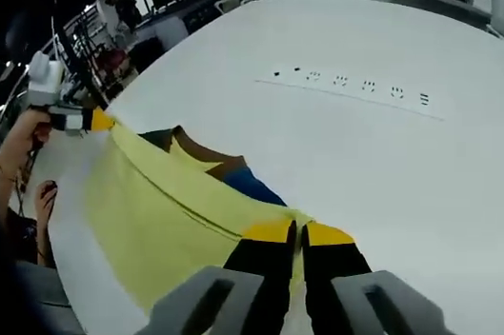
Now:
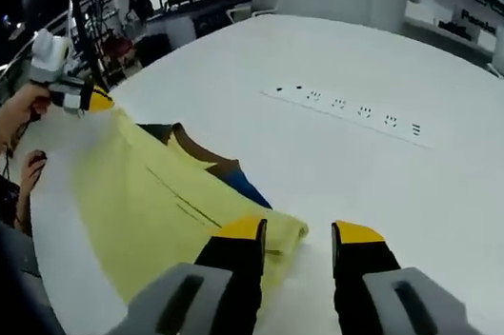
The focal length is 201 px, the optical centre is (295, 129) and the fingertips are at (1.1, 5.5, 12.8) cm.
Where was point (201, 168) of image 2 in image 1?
[204, 171]
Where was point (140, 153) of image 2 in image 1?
[144, 165]
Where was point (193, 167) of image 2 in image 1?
[197, 170]
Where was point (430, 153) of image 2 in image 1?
[438, 122]
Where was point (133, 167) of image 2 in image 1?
[140, 181]
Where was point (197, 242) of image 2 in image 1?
[212, 250]
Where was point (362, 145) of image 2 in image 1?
[370, 121]
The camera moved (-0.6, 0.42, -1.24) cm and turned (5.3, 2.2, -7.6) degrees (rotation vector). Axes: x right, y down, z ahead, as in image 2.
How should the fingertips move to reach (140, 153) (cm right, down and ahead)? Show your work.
In image 1: (144, 165)
Lens distortion: large, but it mostly cancels out here
Without the rotation = (144, 165) rotated by (-5.3, -2.2, 7.6) degrees = (124, 164)
Disparity in x = 124 − 140 = -16 px
Pixels from centre = 124 − 295 = -171 px
Depth = (focal length × move right − pixels from centre × move ahead) ÷ disparity = (201 × (-0.6) − (-171) × (-1.24)) ÷ (-16) = (-120.6 − 212.04) ÷ (-16) = -332.64 ÷ (-16) = 20.8 cm
Right of the camera ≈ -20.6 cm
Down from the camera ≈ 3.2 cm
From the fingertips = (right, down, depth) − fingertips = (-20.6, 3.2, 20.8) − (1.1, 5.5, 12.8) = (-21.7, -2.3, 8.0) cm
Is that point where the fingertips would close? no
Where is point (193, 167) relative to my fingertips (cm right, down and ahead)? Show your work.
In image 1: (197, 170)
Lens distortion: large, but it mostly cancels out here
Without the rotation = (197, 170) rotated by (-5.3, -2.2, 7.6) degrees = (179, 176)
Disparity in x = 179 − 193 = -14 px
Pixels from centre = 179 − 295 = -116 px
Depth = (focal length × move right − pixels from centre × move ahead) ÷ disparity = (201 × (-0.6) − (-116) × (-1.24)) ÷ (-14) = (-120.6 − 143.84) ÷ (-14) = -264.44 ÷ (-14) = 18.9 cm
Right of the camera ≈ -10.6 cm
Down from the camera ≈ 3.9 cm
From the fingertips = (right, down, depth) − fingertips = (-10.6, 3.9, 18.9) − (1.1, 5.5, 12.8) = (-11.7, -1.6, 6.1) cm
Is that point where the fingertips would close? no
